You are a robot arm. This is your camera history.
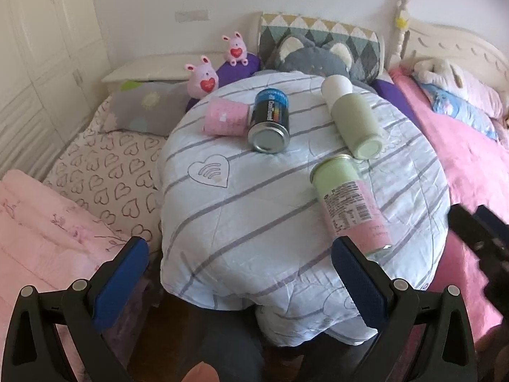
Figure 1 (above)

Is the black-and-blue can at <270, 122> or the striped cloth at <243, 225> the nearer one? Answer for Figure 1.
The striped cloth
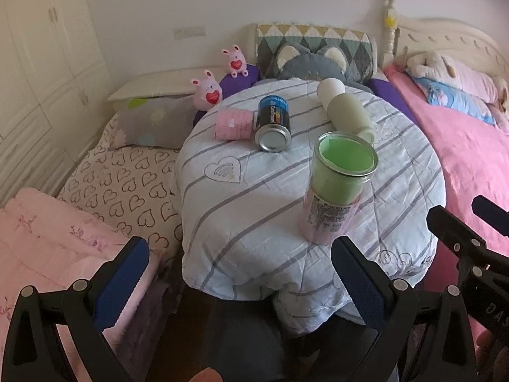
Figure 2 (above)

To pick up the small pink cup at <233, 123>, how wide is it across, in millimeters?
69 mm
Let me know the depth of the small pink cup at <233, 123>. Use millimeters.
394 mm
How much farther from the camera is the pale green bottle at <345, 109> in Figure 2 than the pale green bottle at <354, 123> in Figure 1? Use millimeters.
53 mm
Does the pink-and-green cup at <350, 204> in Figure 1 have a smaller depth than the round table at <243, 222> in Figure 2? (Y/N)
Y
